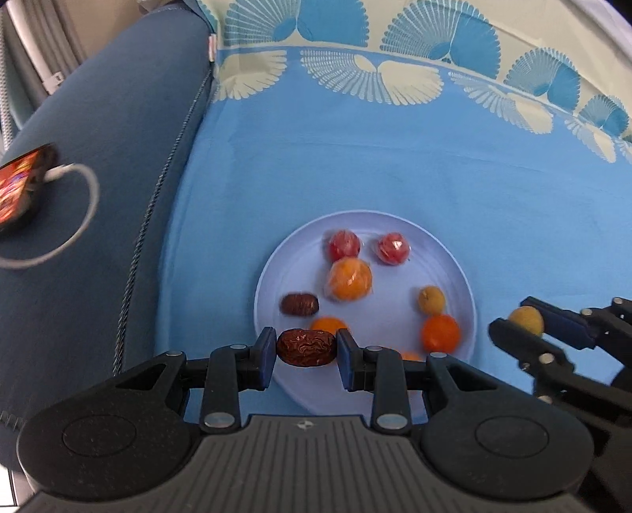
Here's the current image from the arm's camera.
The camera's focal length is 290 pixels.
<question>Would a depth camera at this viewpoint give the small yellow fruit @ (431, 299) a lesser depth reading than the wrinkled red date @ (306, 347)? Return JSON.</question>
<answer>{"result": "no"}</answer>
<question>If you numbered the dark date @ (300, 304) and the small yellow fruit @ (431, 299) from left to right, which would get number 1: the dark date @ (300, 304) or the small yellow fruit @ (431, 299)? Return JSON.</question>
<answer>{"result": "the dark date"}</answer>
<question>If a caption for this image read 'the dark date @ (300, 304) is on the left, the small yellow fruit @ (431, 299) is on the right', would the caption contain an error? Return JSON.</question>
<answer>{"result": "no"}</answer>
<question>Which direction should the wrinkled red date @ (306, 347) be pushed, away from the camera or toward the camera, so it ends up the same distance from the lens as the small yellow fruit @ (431, 299)? Return JSON.</question>
<answer>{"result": "away from the camera"}</answer>
